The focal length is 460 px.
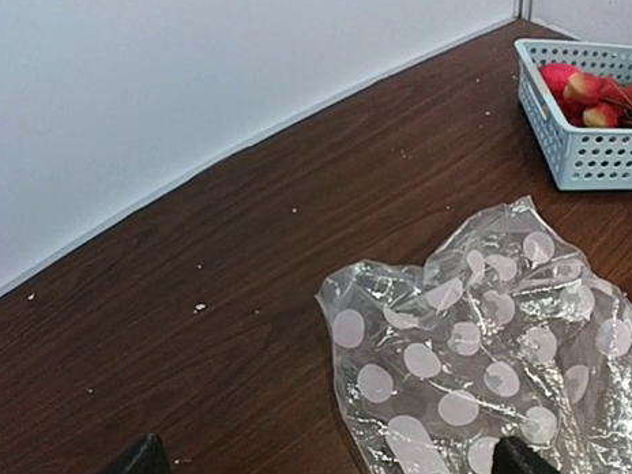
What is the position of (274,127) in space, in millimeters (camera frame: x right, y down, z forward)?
(-54, -141, 578)

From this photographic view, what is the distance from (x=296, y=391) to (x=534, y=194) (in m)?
0.306

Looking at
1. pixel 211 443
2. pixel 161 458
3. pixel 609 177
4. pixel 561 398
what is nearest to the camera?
pixel 161 458

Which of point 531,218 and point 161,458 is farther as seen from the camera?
point 531,218

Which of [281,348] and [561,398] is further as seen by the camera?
[281,348]

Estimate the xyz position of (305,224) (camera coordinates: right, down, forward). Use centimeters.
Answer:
(-1.0, -1.3, 45.1)

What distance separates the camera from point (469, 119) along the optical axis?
533 mm

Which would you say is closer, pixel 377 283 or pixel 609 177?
pixel 377 283

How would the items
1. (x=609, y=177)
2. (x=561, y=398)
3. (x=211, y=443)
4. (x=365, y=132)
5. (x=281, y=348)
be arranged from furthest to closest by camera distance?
(x=365, y=132), (x=609, y=177), (x=281, y=348), (x=211, y=443), (x=561, y=398)

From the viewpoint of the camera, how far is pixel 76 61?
0.400 meters

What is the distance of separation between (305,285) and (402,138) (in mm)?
228

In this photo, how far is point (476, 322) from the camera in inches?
11.65

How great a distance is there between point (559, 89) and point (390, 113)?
0.212 metres

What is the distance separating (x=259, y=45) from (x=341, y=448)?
1.459 ft

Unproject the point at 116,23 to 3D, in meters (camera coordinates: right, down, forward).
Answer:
(-0.205, -0.217, 0.405)

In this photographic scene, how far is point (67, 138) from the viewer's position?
43.7 centimetres

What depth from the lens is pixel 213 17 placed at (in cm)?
46.2

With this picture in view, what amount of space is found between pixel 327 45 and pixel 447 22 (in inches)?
9.68

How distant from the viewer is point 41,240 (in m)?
0.477

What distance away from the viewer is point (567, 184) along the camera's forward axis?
16.33 inches

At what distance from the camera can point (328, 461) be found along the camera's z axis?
295 mm

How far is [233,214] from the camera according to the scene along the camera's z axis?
476mm

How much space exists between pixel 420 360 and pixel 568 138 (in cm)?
26.0
